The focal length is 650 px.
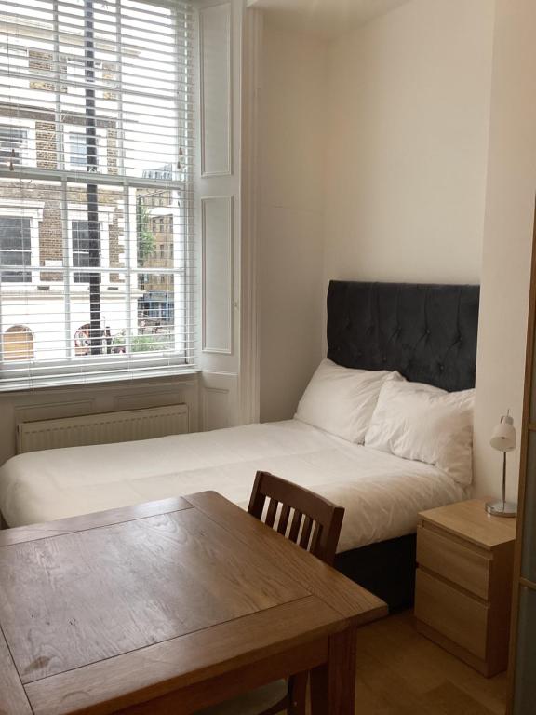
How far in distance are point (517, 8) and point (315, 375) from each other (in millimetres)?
2056

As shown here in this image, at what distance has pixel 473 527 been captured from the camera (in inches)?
93.4

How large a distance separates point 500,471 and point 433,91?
1.87 meters

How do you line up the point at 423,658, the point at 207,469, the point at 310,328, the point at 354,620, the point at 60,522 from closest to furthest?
the point at 354,620, the point at 60,522, the point at 423,658, the point at 207,469, the point at 310,328

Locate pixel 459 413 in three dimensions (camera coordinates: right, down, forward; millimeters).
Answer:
(834, 245, 2818)

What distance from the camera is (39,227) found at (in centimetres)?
330

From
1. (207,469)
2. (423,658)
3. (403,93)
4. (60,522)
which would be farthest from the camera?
(403,93)

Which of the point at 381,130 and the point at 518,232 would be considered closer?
the point at 518,232

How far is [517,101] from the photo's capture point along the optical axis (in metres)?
2.46

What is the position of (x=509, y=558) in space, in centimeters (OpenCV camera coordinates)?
(85, 70, 227)

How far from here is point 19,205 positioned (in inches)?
128

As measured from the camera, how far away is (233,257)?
365 cm

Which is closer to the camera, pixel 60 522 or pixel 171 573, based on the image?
pixel 171 573

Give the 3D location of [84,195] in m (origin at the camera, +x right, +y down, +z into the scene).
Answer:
(-0.98, -0.86, 3.43)

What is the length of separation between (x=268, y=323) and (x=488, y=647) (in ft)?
7.04

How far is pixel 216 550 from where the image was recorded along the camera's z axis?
157 centimetres

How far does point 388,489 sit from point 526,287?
3.13 feet

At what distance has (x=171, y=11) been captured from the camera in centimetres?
360

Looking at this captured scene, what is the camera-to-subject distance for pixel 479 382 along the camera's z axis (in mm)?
2705

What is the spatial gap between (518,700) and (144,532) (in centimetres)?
125

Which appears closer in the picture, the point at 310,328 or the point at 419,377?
the point at 419,377

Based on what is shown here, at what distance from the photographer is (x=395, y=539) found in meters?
2.62

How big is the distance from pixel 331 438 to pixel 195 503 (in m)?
1.59
